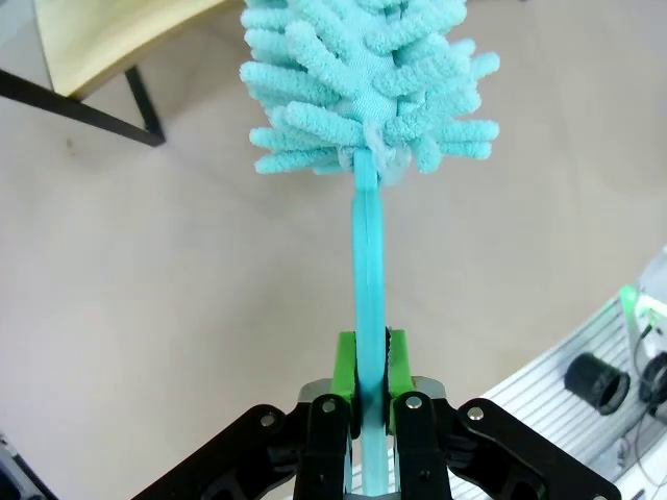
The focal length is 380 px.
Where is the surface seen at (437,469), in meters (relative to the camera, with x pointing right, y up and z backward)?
(0.024, -0.049, -0.076)

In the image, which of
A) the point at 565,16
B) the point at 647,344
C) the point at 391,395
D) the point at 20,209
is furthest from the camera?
the point at 647,344

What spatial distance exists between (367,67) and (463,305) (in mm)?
290

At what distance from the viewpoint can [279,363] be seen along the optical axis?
337 mm

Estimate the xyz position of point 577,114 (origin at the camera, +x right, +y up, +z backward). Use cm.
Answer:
(27.1, 15.8, -34.0)

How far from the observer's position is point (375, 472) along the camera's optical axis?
0.409 ft

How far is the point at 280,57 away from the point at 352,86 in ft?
0.100

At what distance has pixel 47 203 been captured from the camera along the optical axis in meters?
0.286

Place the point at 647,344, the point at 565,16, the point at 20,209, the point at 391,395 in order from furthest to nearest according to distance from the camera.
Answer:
the point at 647,344 > the point at 565,16 > the point at 20,209 > the point at 391,395

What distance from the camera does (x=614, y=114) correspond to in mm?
346

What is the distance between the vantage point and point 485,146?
132 mm

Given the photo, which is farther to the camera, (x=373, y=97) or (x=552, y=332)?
(x=552, y=332)

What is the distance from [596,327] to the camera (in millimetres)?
555

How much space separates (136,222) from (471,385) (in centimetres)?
36.8

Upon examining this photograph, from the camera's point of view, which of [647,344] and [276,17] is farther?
[647,344]

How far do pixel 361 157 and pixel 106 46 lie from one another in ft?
0.444

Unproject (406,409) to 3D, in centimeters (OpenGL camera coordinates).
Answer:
(2.0, -4.3, -9.8)

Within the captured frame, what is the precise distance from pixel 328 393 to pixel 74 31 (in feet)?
0.656

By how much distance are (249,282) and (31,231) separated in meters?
0.231

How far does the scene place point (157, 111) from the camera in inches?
11.42

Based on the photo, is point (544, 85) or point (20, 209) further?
point (544, 85)

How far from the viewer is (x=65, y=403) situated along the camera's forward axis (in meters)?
0.316

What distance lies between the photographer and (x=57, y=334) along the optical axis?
1.000ft
